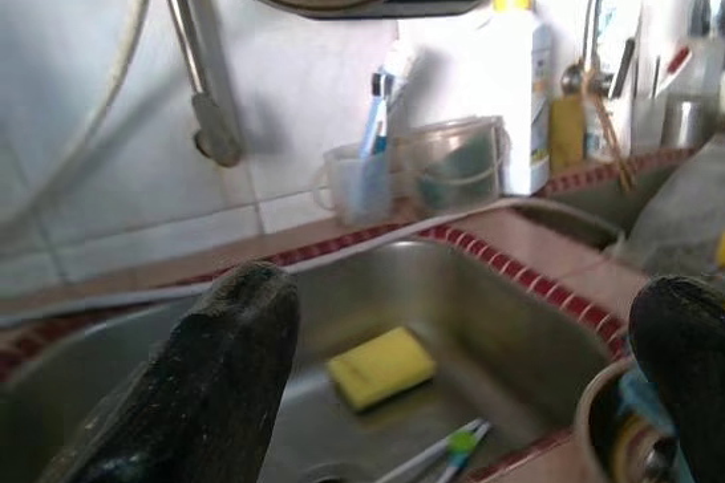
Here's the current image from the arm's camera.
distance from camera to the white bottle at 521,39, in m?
0.555 m
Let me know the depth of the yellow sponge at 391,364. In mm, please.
556 mm
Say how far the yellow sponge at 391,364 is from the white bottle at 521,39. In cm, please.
36.6 cm
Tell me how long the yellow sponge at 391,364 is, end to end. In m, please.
0.095 m
